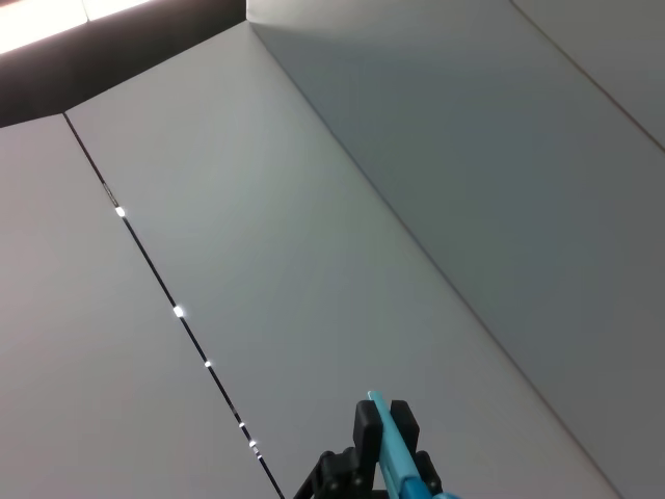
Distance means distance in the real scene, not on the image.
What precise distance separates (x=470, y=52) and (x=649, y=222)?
0.246m

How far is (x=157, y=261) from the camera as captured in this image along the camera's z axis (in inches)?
35.86

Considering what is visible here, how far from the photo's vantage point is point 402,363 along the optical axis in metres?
0.854

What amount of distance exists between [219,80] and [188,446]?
0.583 metres

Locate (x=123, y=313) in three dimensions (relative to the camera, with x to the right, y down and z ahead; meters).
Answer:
(-0.298, 0.086, 0.872)

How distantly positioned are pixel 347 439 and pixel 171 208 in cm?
42.5

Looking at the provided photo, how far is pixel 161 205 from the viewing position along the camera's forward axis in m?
0.949

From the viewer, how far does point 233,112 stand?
1.021 meters

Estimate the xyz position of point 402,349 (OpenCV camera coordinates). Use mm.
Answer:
(87, 136, 861)

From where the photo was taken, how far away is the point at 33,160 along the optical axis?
971 millimetres

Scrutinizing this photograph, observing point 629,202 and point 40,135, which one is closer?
point 629,202

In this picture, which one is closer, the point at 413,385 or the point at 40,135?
the point at 413,385

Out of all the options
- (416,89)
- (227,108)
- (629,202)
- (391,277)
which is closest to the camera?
(629,202)

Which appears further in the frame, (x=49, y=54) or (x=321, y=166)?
(x=49, y=54)

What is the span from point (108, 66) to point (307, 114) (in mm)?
1936

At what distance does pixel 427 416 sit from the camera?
82.5 cm

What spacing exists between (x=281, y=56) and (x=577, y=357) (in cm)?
65.7

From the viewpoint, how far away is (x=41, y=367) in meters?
0.837

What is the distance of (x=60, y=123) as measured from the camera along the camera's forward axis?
1002 mm

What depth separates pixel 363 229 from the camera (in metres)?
0.937

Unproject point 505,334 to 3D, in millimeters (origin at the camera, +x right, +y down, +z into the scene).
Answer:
(220, 111, 838)

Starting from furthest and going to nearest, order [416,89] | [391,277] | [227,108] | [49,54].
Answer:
[49,54], [227,108], [391,277], [416,89]

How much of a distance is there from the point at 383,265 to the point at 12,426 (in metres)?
0.530
